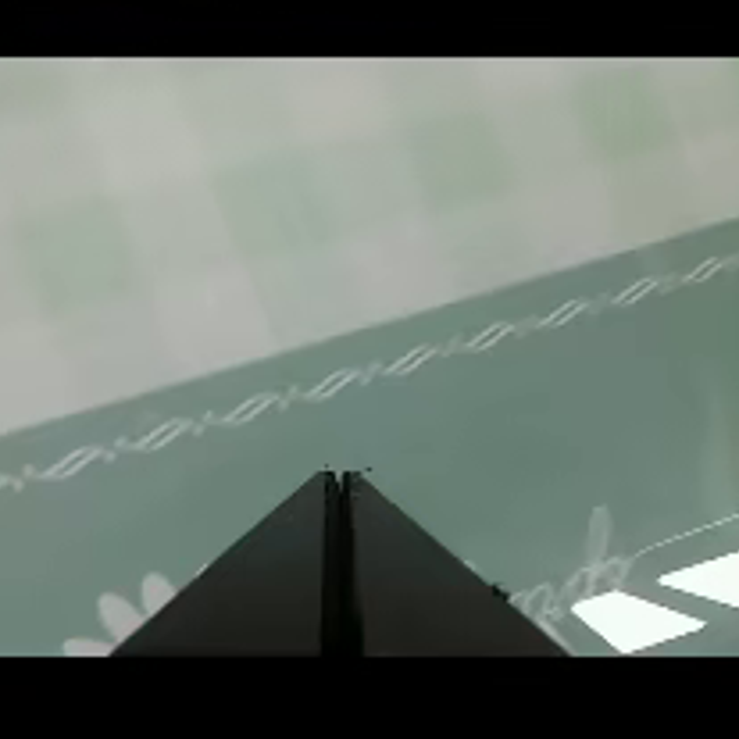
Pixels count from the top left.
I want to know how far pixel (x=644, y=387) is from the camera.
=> Roughly 386 millimeters.
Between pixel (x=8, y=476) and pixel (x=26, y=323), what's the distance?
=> Roughly 58 millimeters.
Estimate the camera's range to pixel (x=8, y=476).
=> Roughly 321 millimeters.
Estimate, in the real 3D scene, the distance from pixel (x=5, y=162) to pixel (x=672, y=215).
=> Roughly 284 millimeters.
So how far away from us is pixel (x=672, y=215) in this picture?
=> Roughly 391 millimeters.
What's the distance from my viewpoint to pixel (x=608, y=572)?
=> Roughly 384 millimeters.
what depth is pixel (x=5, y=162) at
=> Roughly 319 millimeters.
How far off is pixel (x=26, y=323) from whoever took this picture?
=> Roughly 321 millimeters.
